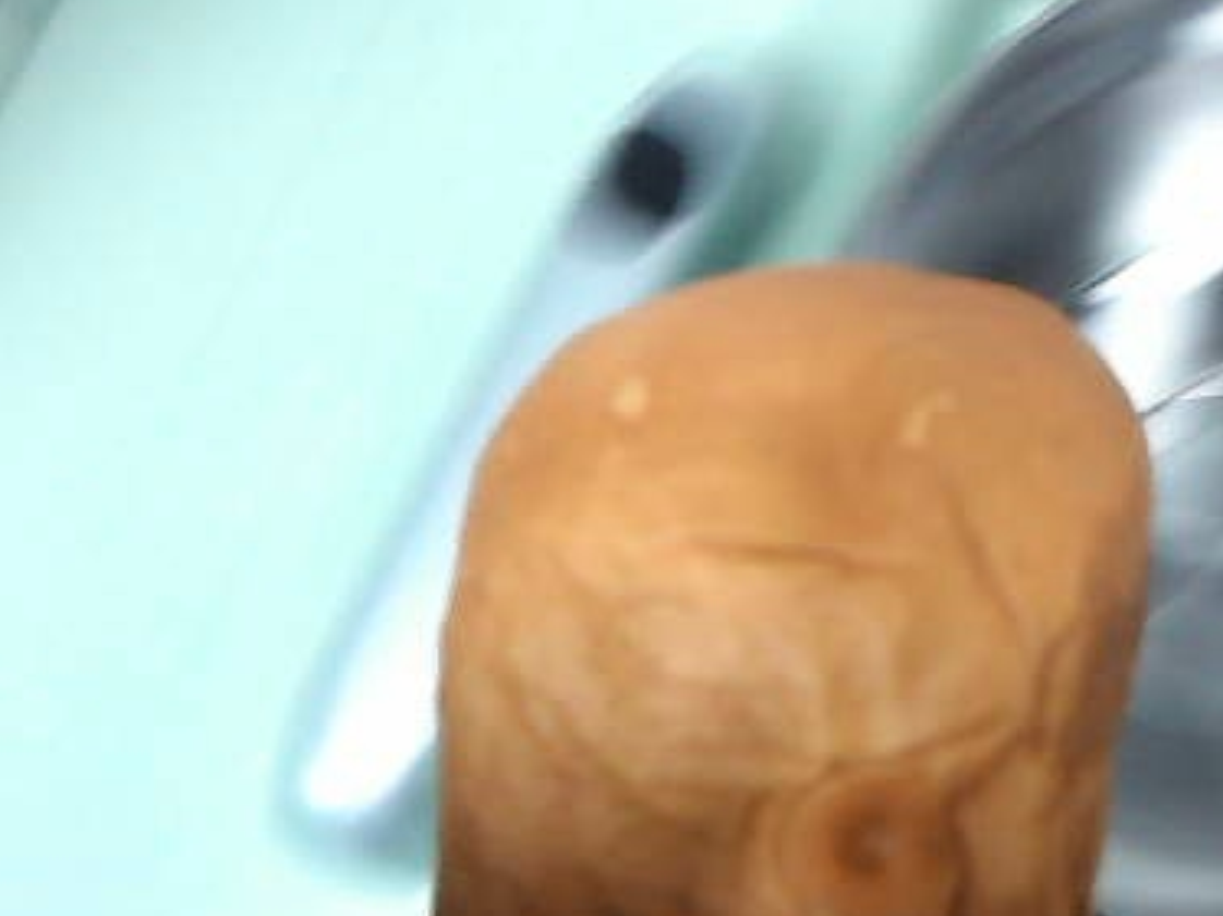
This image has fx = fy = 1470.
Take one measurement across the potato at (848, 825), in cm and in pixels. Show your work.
Physical span ≈ 4.2 cm
Opposite edges: (441, 811), (1105, 834)
Span in the image = sqrt((1105 - 441)^2 + (834 - 811)^2) = 664 px
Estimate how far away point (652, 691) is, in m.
0.084
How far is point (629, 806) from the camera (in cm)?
8.5
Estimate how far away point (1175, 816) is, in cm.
23.1
